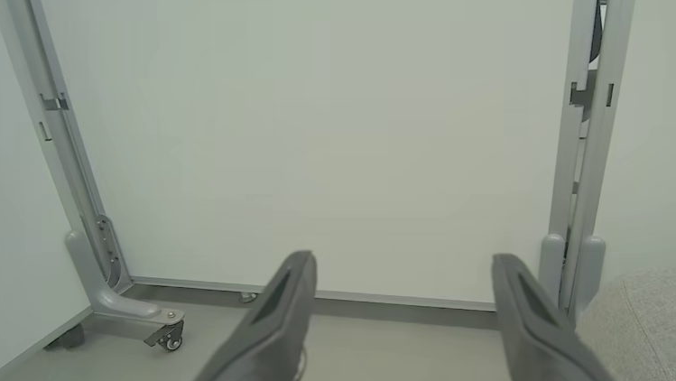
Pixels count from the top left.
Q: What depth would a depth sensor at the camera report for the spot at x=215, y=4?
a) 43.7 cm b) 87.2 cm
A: b) 87.2 cm
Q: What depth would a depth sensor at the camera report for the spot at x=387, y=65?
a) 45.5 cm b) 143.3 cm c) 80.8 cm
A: c) 80.8 cm
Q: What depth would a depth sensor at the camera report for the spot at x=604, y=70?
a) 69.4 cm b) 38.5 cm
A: a) 69.4 cm
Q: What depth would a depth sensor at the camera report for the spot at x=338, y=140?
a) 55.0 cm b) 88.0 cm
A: b) 88.0 cm
